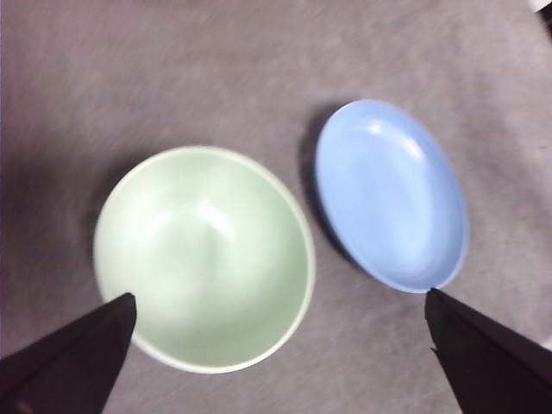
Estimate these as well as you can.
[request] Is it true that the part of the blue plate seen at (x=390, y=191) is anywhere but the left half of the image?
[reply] yes
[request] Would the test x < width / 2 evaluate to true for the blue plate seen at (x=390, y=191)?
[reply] no
